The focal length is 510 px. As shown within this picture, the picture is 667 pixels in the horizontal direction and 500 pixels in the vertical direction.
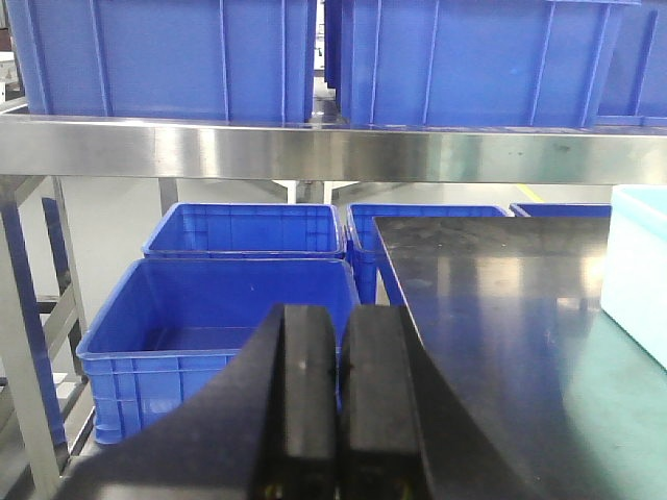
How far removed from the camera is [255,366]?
3.56 inches

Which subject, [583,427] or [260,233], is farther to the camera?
[260,233]

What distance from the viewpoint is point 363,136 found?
571 millimetres

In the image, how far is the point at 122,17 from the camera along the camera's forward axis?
56.6 cm

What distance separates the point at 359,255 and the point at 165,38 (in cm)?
65.4

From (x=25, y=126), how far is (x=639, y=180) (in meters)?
0.688

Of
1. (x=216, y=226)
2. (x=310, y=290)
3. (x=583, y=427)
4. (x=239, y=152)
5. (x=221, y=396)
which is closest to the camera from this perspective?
(x=221, y=396)

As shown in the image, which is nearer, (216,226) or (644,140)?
(644,140)

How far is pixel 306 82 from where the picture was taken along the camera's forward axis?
2.021ft

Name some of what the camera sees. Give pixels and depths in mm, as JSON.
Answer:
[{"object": "blue floor crate", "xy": [208, 333], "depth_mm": 1059}]

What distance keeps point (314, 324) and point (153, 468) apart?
0.177ft

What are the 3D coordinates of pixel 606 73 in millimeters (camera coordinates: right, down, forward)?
(355, -192, 648)

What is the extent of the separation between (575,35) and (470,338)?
1.434ft

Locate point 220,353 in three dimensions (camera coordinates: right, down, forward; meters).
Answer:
(-0.150, 0.188, 0.764)

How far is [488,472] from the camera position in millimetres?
66

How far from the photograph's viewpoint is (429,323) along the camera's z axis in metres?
0.408

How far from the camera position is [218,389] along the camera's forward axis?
83mm

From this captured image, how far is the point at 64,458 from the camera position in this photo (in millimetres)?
727
